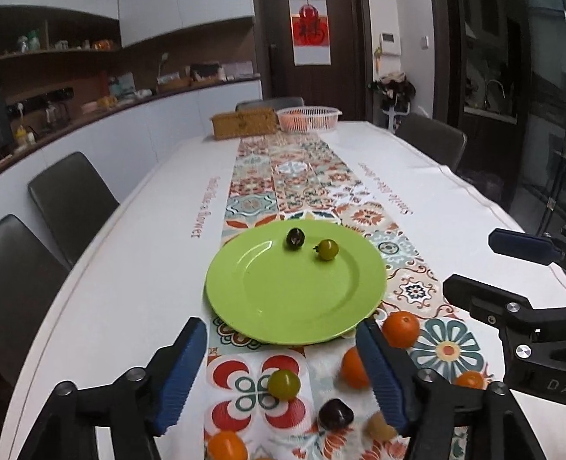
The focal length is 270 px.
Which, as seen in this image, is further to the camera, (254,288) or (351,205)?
(351,205)

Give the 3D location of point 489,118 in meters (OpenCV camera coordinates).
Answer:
(1.734, -0.994, 1.630)

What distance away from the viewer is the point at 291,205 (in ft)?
1.679

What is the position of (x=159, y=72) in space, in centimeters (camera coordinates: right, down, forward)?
(-103.5, -136.3, 182.2)

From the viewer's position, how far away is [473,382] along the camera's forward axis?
0.163 metres

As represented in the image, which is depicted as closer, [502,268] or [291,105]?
[502,268]

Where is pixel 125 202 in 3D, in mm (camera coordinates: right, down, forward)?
(-414, -79, 619)

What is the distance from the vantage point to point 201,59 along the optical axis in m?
1.828

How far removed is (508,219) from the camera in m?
0.423

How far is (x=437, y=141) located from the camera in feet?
2.385

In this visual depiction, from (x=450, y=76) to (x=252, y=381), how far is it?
2188mm

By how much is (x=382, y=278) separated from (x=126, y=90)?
251.5cm

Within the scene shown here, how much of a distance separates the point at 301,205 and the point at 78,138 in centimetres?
118.1

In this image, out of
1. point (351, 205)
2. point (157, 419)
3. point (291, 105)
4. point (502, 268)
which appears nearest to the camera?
point (157, 419)

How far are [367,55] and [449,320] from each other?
2423 millimetres

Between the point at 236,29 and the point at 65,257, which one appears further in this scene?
the point at 236,29

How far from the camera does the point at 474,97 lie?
199.9 centimetres

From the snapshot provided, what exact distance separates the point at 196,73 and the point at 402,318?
2.245m

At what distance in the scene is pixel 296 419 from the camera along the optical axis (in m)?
0.189

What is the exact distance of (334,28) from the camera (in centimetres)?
192.5

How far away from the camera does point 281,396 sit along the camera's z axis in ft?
0.648

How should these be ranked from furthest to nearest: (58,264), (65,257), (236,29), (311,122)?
(236,29) → (311,122) → (65,257) → (58,264)

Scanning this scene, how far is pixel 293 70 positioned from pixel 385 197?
2143 millimetres
